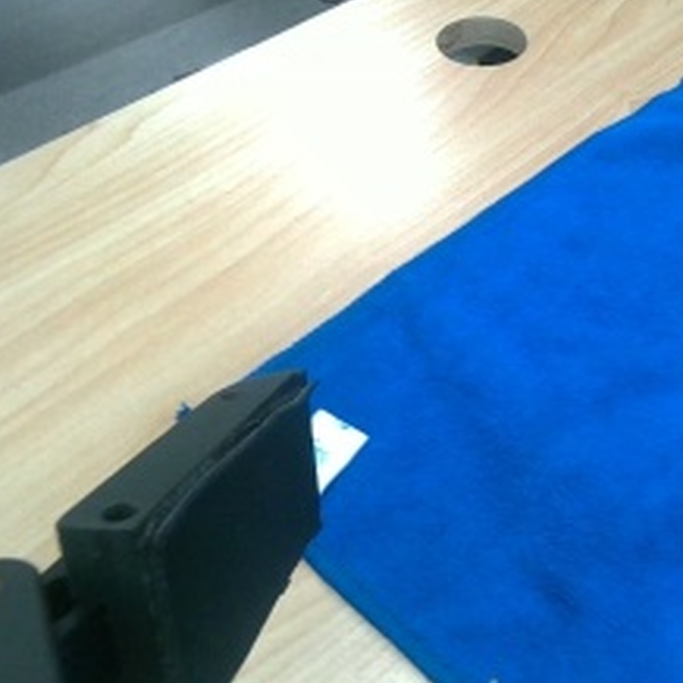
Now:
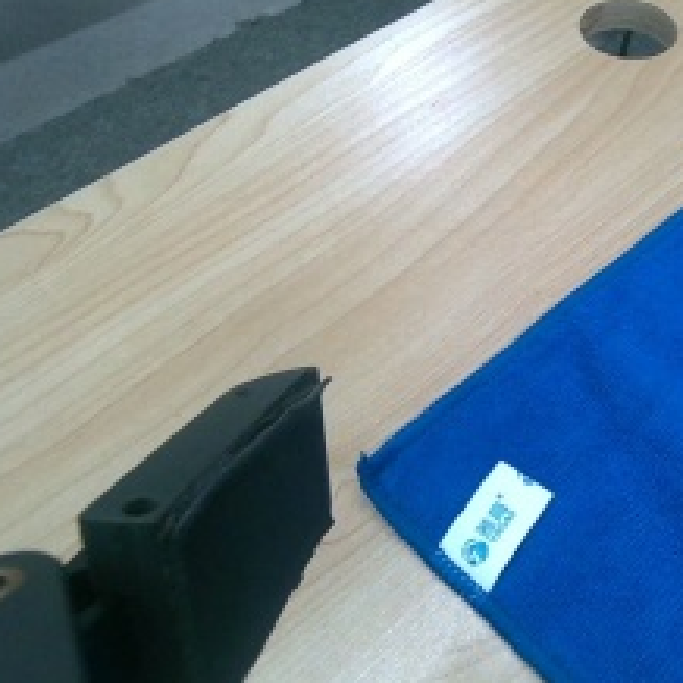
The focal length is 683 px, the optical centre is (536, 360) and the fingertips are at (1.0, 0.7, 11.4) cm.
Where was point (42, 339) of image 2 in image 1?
out of view
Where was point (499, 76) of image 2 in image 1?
[359, 84]
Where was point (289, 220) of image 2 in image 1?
[145, 213]
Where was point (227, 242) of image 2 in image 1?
[82, 234]
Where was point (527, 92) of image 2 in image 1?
[383, 97]
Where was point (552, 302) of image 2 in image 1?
[386, 272]
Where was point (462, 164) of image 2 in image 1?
[314, 160]
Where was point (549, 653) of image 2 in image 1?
[353, 577]
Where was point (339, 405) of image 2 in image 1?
[176, 370]
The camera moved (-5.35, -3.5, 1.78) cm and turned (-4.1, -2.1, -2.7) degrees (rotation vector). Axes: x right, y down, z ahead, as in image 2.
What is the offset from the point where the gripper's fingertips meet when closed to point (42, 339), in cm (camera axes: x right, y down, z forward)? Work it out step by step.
Match in image 1: out of view, so can't triangulate
Depth by eye ≈ 23.8 cm
Right of the camera ≈ -17.5 cm
Down from the camera ≈ -0.7 cm
From the fingertips = (right, down, depth) - fingertips = (-17.5, -0.7, 23.8) - (1.0, 0.7, 11.4) = (-18.5, -1.4, 12.4) cm
Between the fingers? no
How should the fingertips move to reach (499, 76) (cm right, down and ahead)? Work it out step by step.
Match in image 1: (359, 84)
Lens distortion: small
Corrected for the turn = (359, 84) rotated by (4.1, 2.1, 2.7) degrees = (395, 20)
Parallax in x = 395 - 499 = -104 px
Pixels from centre = 395 - 536 = -141 px
Depth = (focal length * move right - pixels from centre * move ahead) / parallax = (683 * (-5.35) - (-141) * 1.78) / (-104) = (-3654.05 - (-250.98)) / (-104) = -3403.07 / (-104) = 32.7 cm
Right of the camera = (x - centre x) * depth / focal length = (499 - 536) * 32.7 / 683 = -1.8 cm
Down from the camera = (y - centre y) * depth / focal length = (76 - 360) * 32.7 / 683 = -13.6 cm
From the fingertips = (right, down, depth) - fingertips = (-1.8, -13.6, 32.7) - (1.0, 0.7, 11.4) = (-2.8, -14.3, 21.3) cm
Between the fingers? no
